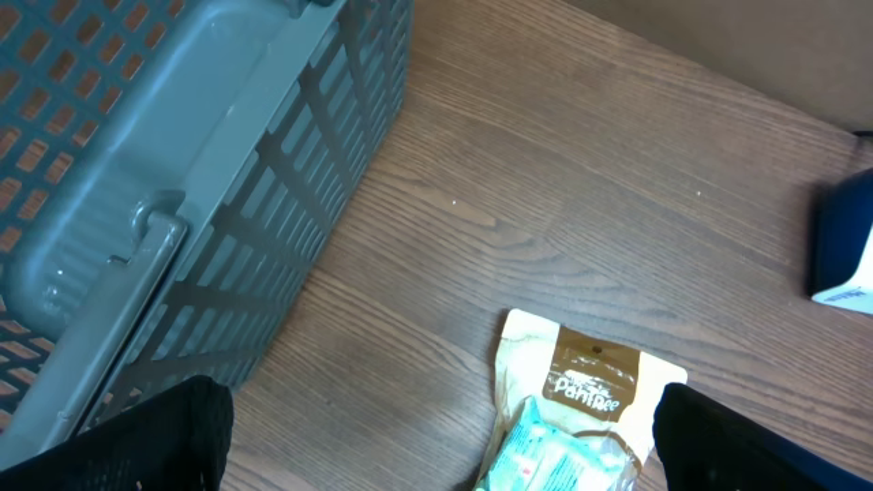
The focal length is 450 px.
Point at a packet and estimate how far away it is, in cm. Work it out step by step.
Position in the image: (580, 383)
Endpoints: (496, 399), (649, 452)
Apparent size = √((649 - 496)² + (452 - 399)²) = 162 px
Actual size ≈ 12.7 cm
Depth = focal length × actual size / apparent size = 450 × 12.7 / 162 = 35.3 cm
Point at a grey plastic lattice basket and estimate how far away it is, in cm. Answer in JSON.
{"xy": [198, 113], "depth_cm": 42.0}
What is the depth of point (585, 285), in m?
0.411
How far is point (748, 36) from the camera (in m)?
0.412
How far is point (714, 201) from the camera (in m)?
0.430
